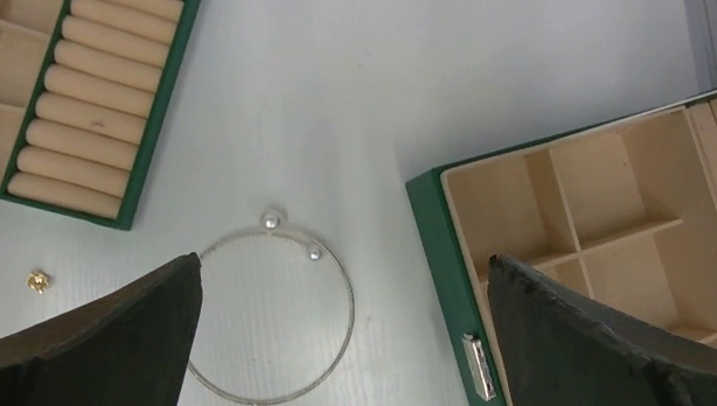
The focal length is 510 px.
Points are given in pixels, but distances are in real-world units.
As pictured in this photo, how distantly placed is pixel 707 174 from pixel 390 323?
21.4 cm

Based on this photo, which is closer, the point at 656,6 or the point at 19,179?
the point at 19,179

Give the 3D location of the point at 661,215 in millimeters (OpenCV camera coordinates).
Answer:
(210, 9, 352)

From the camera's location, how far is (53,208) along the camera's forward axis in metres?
0.284

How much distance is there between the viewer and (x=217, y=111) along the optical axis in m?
0.326

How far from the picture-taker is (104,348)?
0.089 m

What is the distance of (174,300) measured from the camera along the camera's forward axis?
0.124m

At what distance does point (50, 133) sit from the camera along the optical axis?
11.31 inches

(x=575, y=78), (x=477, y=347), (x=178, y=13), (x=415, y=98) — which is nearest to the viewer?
(x=477, y=347)

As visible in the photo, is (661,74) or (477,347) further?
(661,74)

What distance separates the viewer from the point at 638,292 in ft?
1.173

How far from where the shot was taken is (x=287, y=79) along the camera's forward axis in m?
0.336

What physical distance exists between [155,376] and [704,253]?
1.117ft

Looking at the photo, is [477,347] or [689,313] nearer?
[477,347]

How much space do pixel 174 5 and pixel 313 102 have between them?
0.340 ft

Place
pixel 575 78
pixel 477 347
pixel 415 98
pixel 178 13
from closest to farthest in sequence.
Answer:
pixel 477 347, pixel 178 13, pixel 415 98, pixel 575 78

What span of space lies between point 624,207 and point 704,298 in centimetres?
7.7

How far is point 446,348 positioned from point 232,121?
0.672 ft

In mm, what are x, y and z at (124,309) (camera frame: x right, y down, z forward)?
(-46, 21, 98)

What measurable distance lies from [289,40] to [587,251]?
0.239m

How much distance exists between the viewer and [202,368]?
30.7 cm

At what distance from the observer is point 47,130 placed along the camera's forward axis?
11.30 inches

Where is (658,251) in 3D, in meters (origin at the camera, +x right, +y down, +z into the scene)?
(0.214, 0.035, 0.364)
